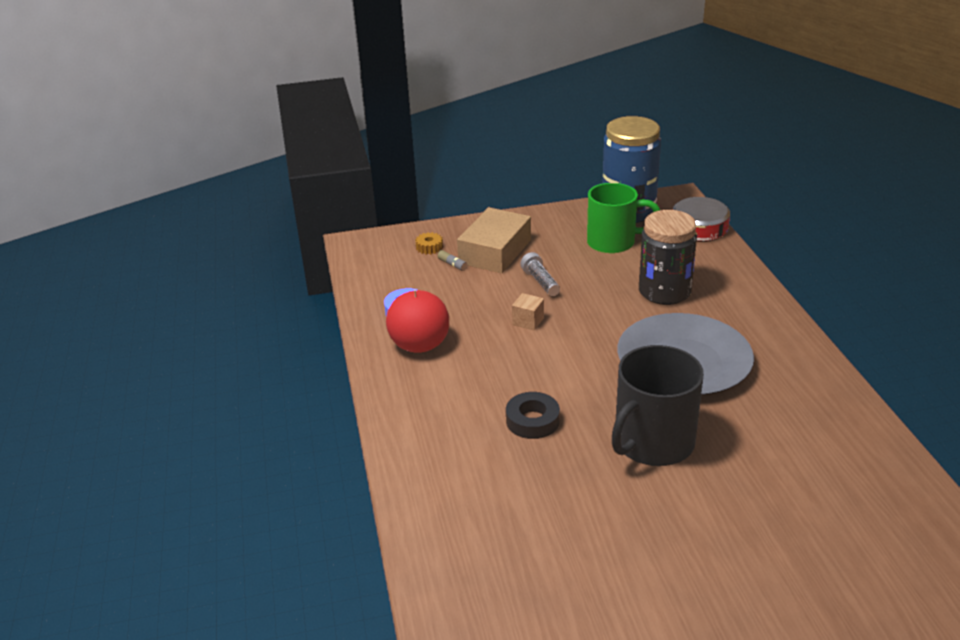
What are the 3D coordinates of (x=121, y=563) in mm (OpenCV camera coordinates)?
(-797, 541, 2197)

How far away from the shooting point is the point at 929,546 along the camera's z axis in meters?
0.989

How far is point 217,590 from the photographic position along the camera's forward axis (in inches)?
83.66

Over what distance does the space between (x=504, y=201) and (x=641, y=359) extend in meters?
2.433

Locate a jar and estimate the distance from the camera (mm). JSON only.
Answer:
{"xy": [633, 158], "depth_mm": 1465}

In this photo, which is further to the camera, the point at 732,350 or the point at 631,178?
the point at 631,178

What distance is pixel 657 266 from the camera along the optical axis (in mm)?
1314

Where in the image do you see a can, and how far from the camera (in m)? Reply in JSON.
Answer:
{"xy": [706, 217], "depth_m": 1.472}

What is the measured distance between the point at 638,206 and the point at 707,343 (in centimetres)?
27.5

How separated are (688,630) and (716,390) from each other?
0.336 meters

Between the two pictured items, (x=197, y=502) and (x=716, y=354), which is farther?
(x=197, y=502)

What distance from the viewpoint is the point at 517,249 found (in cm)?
146.2

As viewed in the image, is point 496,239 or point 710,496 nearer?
point 710,496

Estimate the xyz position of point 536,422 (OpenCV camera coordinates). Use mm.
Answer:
(65, 118, 1134)

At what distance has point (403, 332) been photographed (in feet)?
4.067

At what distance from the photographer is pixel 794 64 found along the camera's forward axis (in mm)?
4459

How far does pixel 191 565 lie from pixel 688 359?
4.850ft

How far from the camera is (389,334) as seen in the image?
1.263m

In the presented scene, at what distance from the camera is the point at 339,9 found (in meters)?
3.741
